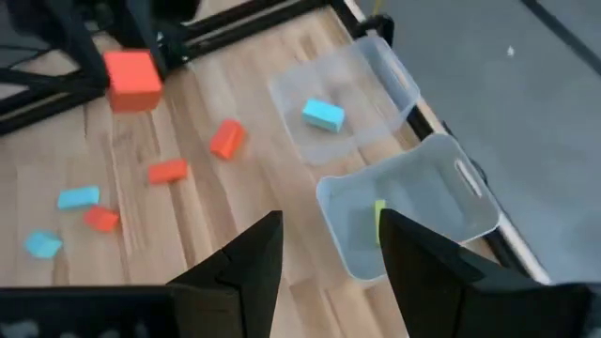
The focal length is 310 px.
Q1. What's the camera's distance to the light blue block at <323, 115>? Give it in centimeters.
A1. 48.8

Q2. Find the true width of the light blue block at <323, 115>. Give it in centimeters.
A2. 4.2

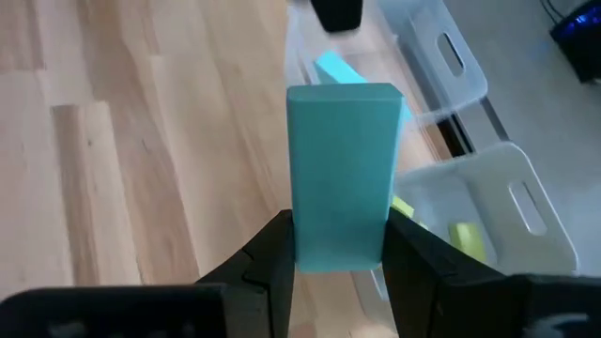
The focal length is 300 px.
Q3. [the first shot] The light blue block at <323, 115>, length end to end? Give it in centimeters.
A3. 6.7

